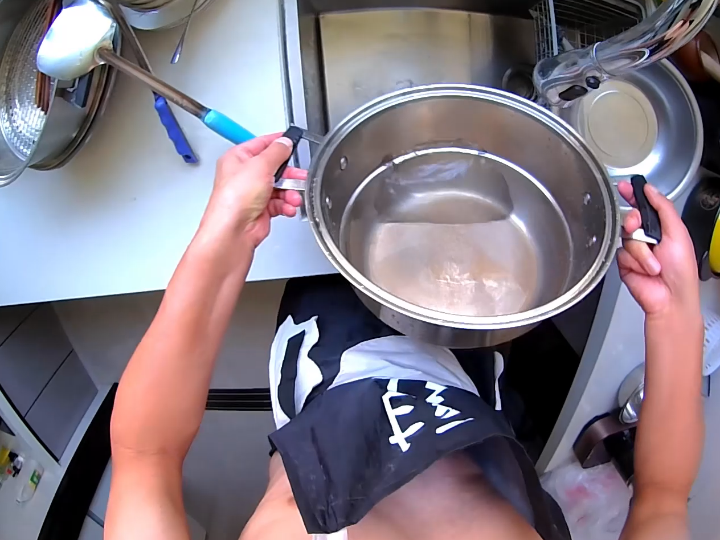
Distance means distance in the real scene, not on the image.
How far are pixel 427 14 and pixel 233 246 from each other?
850mm

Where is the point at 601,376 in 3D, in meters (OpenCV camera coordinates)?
(0.670, 0.294, 0.774)

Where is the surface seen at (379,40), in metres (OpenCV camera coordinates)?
(0.033, -0.460, 0.595)

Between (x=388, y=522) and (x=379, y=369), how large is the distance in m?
0.21

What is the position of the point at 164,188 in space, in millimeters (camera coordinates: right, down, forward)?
(-305, -128, 477)

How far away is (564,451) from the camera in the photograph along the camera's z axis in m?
0.87

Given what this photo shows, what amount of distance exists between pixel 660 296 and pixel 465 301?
0.24 m

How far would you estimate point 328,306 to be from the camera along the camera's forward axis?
0.55 metres

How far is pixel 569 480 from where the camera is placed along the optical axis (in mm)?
827

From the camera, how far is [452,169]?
45.5 centimetres

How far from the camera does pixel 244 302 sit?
62.26 inches

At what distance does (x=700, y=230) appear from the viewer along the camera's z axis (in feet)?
1.46

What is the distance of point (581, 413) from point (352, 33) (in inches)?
44.16

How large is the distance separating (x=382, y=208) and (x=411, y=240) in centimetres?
6.0

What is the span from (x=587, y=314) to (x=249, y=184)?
3.085 feet

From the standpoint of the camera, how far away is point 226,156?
0.987 feet

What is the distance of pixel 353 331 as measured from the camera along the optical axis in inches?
19.31

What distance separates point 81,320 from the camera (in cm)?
128.6
